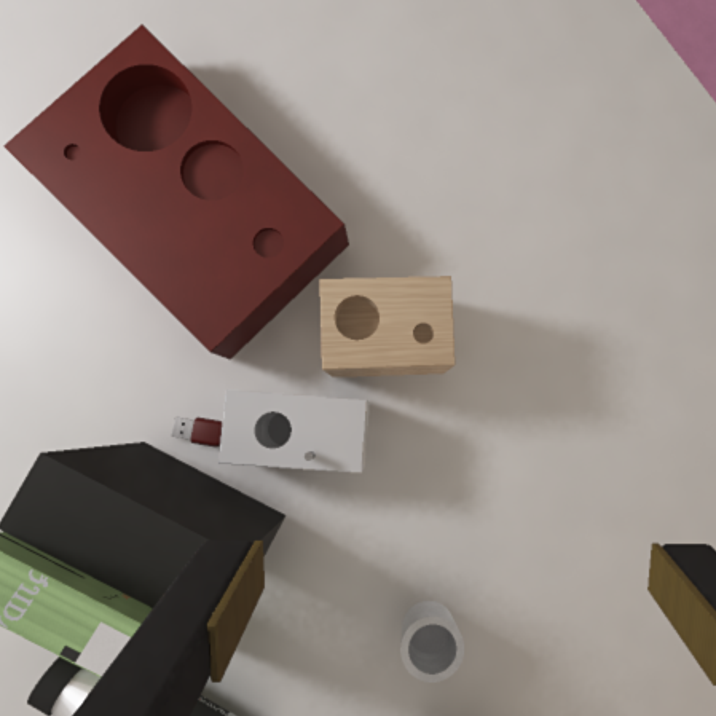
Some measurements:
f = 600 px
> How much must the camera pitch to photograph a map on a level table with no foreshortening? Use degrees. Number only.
6
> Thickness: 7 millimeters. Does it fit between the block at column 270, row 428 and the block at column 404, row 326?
yes
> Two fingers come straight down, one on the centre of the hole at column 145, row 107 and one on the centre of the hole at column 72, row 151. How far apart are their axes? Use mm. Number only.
48
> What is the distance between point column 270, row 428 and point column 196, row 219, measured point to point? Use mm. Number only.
128
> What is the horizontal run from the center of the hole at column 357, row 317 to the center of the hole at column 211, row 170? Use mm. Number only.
121
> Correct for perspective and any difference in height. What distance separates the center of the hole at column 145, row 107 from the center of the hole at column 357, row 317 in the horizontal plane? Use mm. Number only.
173
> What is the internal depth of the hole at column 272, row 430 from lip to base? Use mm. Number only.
37
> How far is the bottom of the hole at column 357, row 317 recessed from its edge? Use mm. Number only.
15
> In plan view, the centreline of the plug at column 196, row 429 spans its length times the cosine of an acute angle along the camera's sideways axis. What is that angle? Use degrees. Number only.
10
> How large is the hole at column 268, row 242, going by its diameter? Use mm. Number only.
17
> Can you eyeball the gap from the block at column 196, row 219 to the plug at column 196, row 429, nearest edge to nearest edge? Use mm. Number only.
38
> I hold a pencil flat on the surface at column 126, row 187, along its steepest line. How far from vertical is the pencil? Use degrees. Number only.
90
